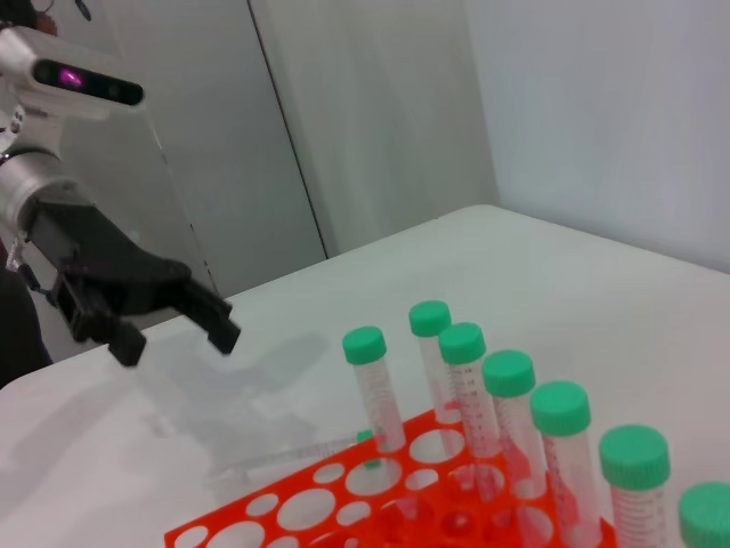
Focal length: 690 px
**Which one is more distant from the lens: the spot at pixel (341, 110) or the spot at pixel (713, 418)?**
The spot at pixel (341, 110).

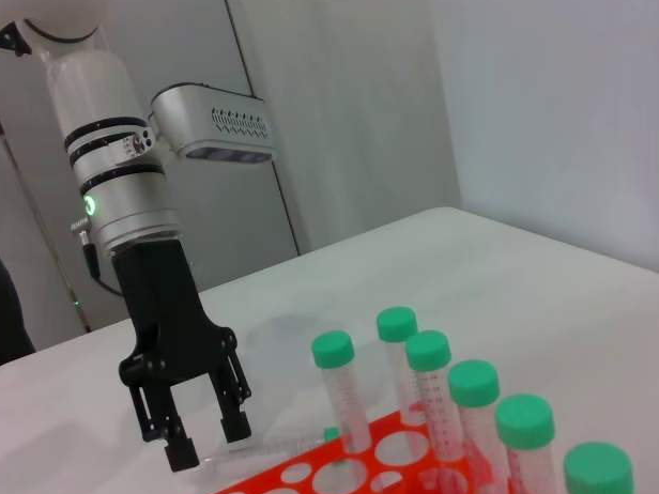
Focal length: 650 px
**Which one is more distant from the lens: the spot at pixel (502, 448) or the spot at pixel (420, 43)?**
The spot at pixel (420, 43).

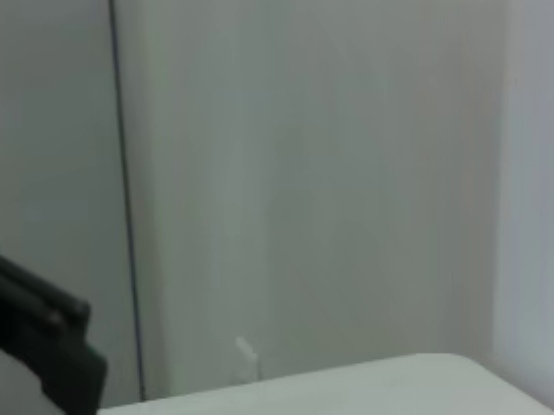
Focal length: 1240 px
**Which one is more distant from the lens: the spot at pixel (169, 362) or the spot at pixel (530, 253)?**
The spot at pixel (169, 362).

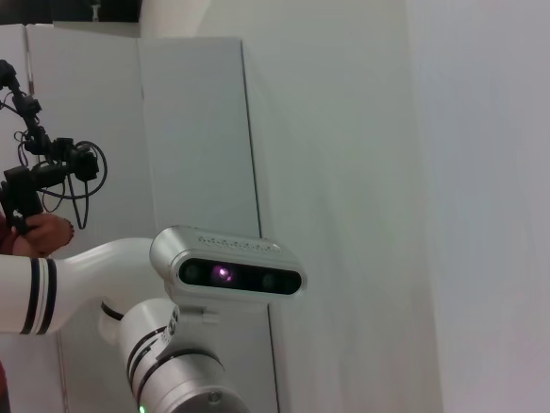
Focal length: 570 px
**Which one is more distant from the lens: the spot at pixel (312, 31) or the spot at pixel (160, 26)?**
The spot at pixel (160, 26).

